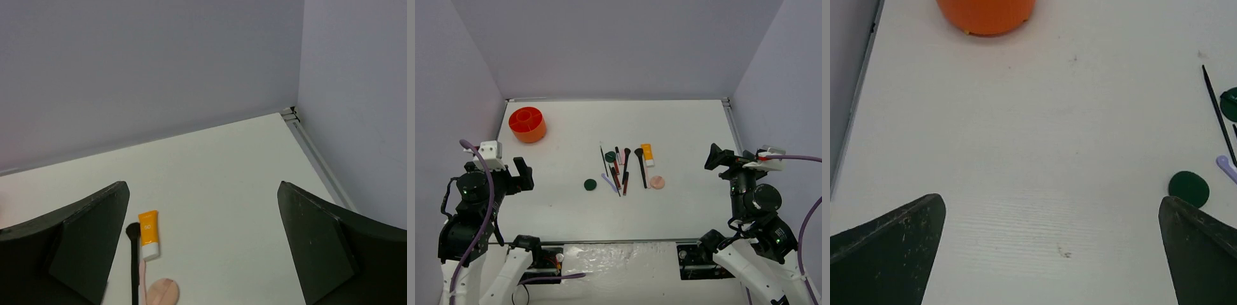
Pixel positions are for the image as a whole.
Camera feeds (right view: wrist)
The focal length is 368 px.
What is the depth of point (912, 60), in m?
0.508
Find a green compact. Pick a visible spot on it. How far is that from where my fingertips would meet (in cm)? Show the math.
Where the fingertips would meet: pixel (1051, 201), depth ≈ 14.9 cm
Green compact: pixel (1188, 188), depth ≈ 46.9 cm
Ahead = object depth - fingertip depth = 46.9 - 14.9 = 32.0 cm
Right of the fingertips ≈ 16.4 cm
Down from the fingertips ≈ 2.0 cm
Distance = sqrt(ahead^2 + right^2 + down^2) = sqrt(32.0^2 + 16.4^2 + 2.0^2) = 36.0 cm
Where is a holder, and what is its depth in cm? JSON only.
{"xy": [980, 8], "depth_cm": 45.9}
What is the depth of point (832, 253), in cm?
8.5
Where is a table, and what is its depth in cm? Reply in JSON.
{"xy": [1050, 98], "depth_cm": 50.3}
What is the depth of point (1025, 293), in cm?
42.1
